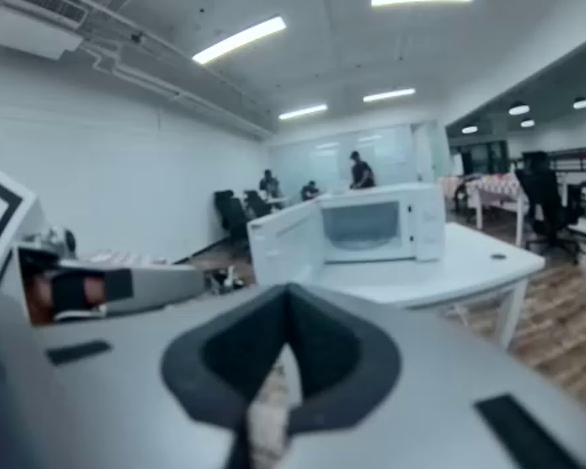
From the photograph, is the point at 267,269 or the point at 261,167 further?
the point at 261,167

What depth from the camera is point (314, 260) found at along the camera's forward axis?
2.306 feet

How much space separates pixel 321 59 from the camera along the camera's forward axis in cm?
338.2

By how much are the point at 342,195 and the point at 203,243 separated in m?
3.674

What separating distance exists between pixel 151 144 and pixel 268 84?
346.3 centimetres

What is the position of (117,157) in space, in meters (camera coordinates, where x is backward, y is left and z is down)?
(-2.131, 2.480, -0.952)

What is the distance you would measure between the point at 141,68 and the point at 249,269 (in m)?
3.405

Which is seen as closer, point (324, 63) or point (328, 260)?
point (328, 260)

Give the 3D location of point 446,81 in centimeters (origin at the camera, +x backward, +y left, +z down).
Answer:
(-328.2, -384.2, -344.2)

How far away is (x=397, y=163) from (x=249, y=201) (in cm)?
419.0

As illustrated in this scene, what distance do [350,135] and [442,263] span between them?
5644mm

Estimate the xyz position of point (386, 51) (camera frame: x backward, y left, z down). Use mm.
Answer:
(-3081, -2192, -3933)

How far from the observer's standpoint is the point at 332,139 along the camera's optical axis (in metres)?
5.473

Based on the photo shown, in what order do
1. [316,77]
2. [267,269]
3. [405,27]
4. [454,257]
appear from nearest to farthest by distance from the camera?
[267,269]
[454,257]
[405,27]
[316,77]

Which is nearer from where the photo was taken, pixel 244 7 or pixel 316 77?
pixel 244 7

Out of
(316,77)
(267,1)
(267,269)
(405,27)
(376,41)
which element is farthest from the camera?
(316,77)

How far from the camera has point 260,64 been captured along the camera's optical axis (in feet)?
10.904

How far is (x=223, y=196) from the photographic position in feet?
11.965

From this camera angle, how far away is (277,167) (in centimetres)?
623.7

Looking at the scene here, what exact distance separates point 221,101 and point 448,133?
246.80 inches

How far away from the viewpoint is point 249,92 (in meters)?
4.524

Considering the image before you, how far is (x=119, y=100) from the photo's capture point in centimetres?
193.4

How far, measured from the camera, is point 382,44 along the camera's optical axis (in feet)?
9.366
